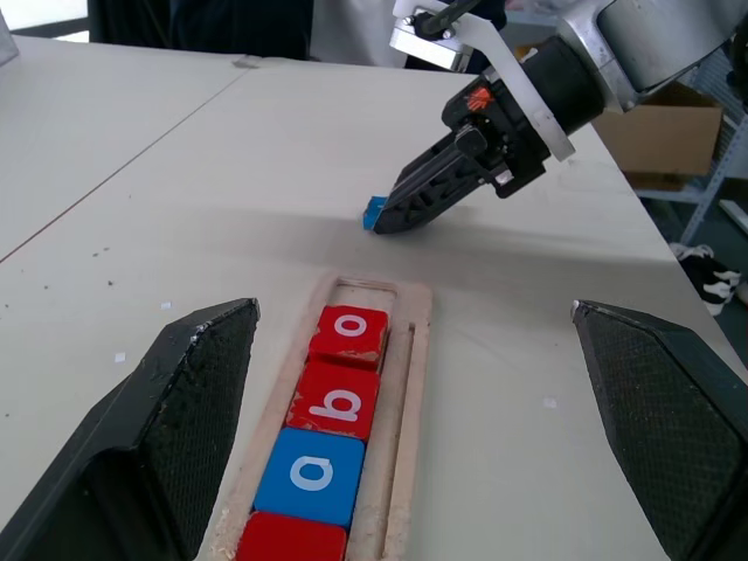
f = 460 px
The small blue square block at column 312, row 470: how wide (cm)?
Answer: 3.2 centimetres
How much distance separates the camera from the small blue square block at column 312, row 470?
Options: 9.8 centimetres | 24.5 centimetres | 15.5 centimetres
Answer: 15.5 centimetres
